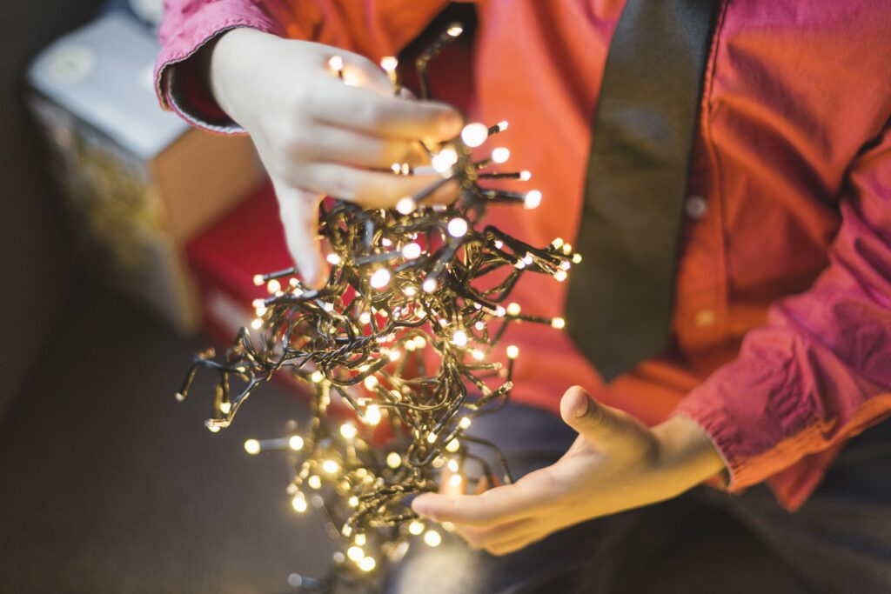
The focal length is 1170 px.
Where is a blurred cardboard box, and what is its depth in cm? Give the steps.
Location: (133, 163)
Endpoints: (79, 30), (197, 323)
Size in the image = √((197 - 79)² + (323 - 30)²) = 316 px
True size ≈ 32.0 cm
Distance = focal length × true size / size in the image = 1170 × 32.0 / 316 = 118.5 cm
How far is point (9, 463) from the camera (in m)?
1.209
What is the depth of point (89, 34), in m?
1.198
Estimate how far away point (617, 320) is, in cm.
95.7
